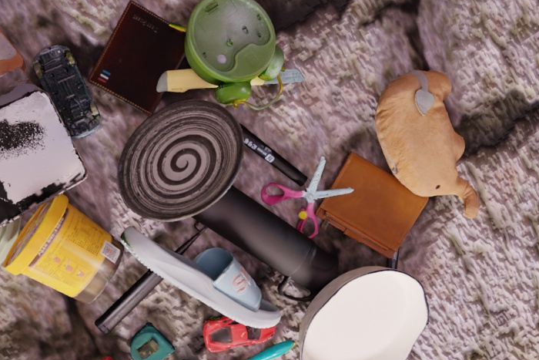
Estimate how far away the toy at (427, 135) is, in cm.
98.9
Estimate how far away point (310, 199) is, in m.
0.972
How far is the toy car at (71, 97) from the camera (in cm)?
91.1
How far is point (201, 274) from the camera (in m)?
0.906
